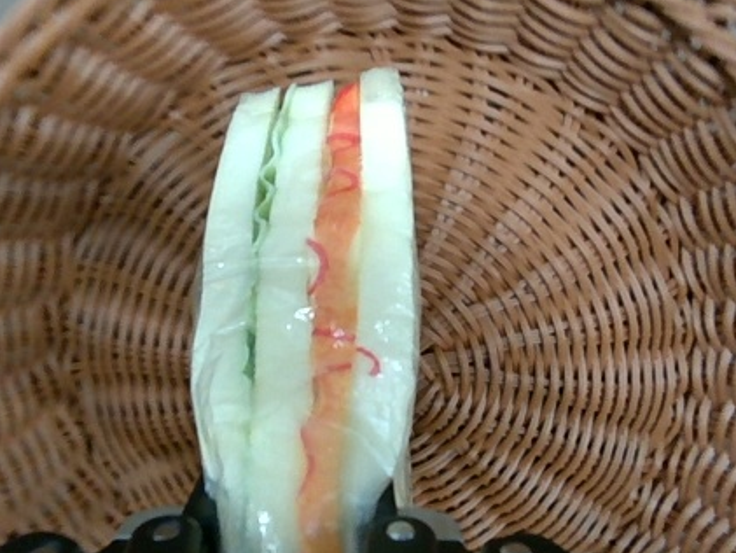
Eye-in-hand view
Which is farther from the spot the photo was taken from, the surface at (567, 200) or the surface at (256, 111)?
surface at (567, 200)

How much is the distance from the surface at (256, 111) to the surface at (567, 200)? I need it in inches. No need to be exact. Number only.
4

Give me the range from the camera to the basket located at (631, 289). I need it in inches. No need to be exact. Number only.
9

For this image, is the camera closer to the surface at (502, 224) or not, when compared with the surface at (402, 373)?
no

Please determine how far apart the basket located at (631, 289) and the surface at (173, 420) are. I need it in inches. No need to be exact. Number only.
7

